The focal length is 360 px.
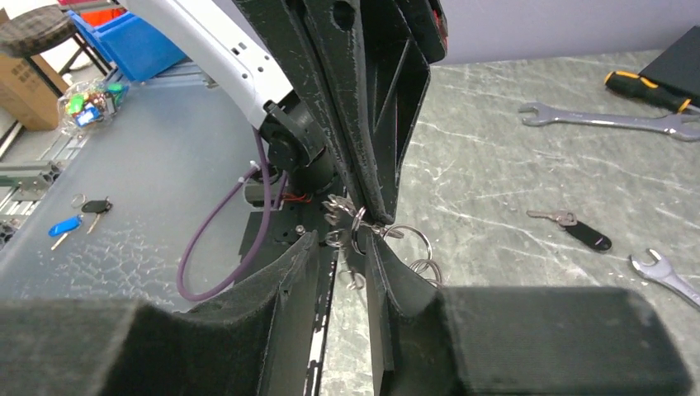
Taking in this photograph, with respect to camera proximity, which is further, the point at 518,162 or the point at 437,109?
the point at 437,109

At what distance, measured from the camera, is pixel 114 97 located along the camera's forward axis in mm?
676

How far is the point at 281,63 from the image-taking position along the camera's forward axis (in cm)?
13.6

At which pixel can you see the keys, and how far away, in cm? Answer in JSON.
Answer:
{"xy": [578, 233], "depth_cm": 39.9}

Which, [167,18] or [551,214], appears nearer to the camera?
[167,18]

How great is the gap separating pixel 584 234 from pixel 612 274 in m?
0.048

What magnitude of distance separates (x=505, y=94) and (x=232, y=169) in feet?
1.441

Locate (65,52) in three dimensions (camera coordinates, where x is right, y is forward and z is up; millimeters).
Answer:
(-1926, 2346, 954)

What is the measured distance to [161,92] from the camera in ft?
2.332

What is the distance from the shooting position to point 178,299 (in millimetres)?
425

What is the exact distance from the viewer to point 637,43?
58.8cm

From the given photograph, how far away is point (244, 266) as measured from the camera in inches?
16.96

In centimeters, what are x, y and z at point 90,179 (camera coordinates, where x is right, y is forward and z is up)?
(-43.9, 58.5, 2.8)

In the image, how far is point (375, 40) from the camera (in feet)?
0.505

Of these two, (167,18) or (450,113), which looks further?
(450,113)

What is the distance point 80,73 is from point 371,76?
2.757m

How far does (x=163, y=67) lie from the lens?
0.752 meters

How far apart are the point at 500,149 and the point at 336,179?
23.0 cm
